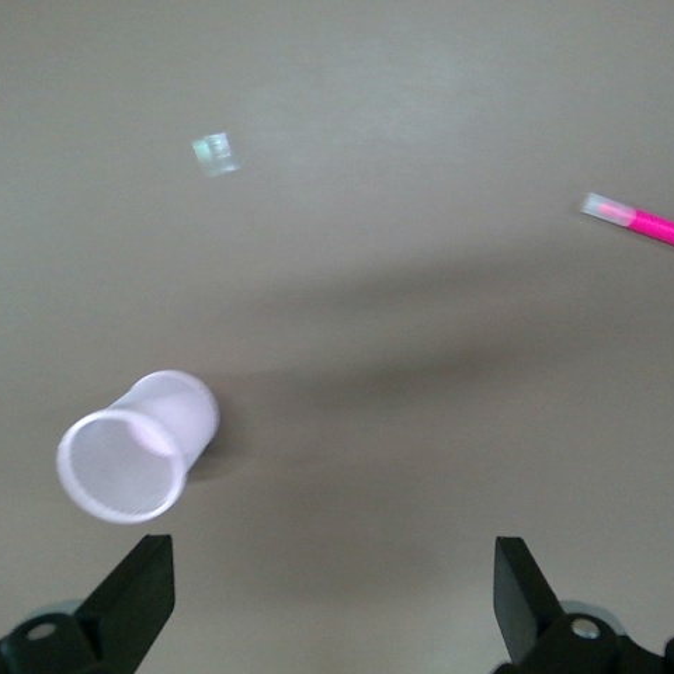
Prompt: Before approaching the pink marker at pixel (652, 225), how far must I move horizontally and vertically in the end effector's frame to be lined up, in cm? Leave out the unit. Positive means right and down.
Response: (22.3, -12.9)

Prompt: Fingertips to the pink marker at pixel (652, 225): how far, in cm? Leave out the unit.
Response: 36.5

